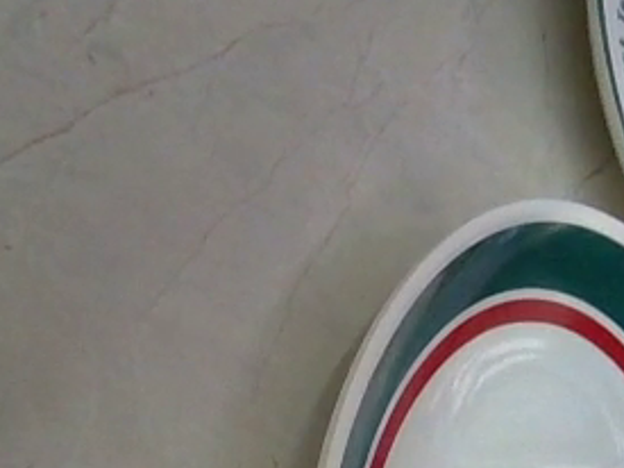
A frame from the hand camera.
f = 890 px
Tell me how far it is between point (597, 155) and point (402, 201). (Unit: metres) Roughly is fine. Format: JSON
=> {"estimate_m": 0.09}
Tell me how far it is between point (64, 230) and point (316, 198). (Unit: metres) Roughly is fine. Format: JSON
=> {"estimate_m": 0.06}
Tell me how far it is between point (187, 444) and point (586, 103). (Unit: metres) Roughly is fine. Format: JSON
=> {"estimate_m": 0.17}
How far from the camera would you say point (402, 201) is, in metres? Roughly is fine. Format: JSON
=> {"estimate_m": 0.21}
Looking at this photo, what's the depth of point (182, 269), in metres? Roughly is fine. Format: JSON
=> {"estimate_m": 0.16}
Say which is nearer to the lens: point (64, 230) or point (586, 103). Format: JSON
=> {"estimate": "point (64, 230)"}
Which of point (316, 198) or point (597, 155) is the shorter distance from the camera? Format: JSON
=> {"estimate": "point (316, 198)"}
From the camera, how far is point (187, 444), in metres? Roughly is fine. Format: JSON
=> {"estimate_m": 0.15}
